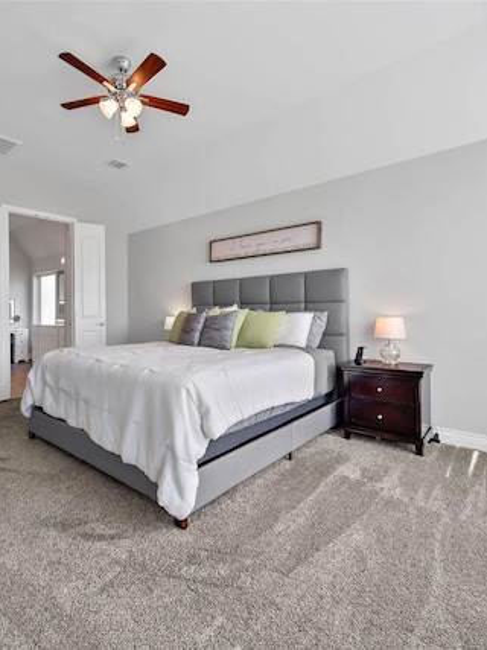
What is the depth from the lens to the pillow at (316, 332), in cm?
356.2
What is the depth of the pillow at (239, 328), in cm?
366.0
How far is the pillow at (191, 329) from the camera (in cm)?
377.0
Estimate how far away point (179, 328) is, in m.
4.037
